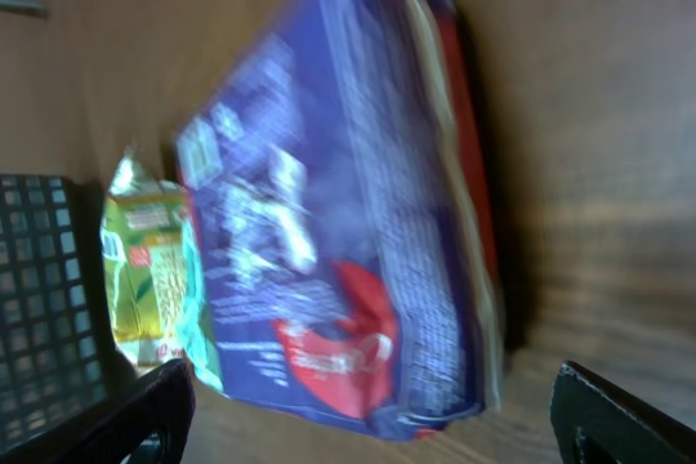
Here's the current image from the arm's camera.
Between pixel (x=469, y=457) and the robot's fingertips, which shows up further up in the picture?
The robot's fingertips
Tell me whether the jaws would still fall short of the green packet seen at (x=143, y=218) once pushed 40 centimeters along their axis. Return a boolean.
False
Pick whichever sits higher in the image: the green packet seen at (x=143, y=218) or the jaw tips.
The green packet seen at (x=143, y=218)
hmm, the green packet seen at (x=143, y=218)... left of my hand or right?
Left
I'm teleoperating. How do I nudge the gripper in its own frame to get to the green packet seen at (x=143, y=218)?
Left: 15.4 centimeters, down: 3.8 centimeters, forward: 18.5 centimeters
